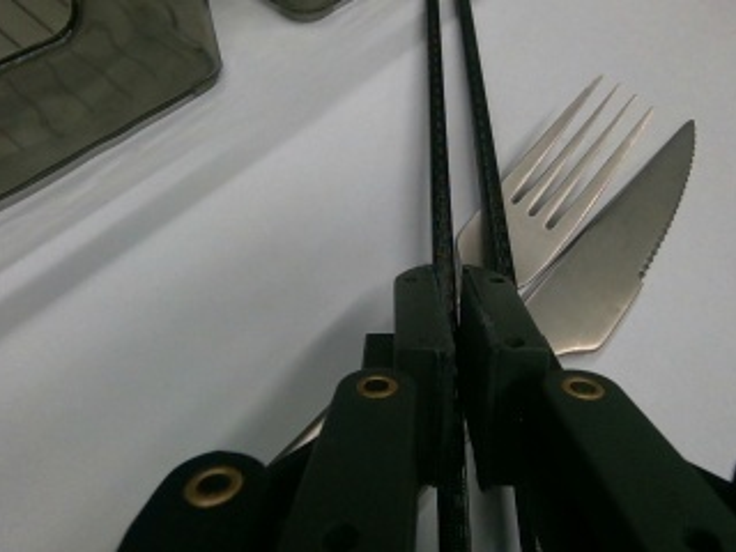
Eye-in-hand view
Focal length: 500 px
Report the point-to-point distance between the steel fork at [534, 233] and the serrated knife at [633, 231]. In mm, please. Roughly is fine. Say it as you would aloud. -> twenty-nine millimetres
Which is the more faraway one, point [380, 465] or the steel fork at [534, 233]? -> the steel fork at [534, 233]
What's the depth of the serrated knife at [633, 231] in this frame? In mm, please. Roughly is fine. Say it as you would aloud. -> one hundred thirty-six millimetres
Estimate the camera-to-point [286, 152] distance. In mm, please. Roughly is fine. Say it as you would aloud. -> one hundred forty-five millimetres
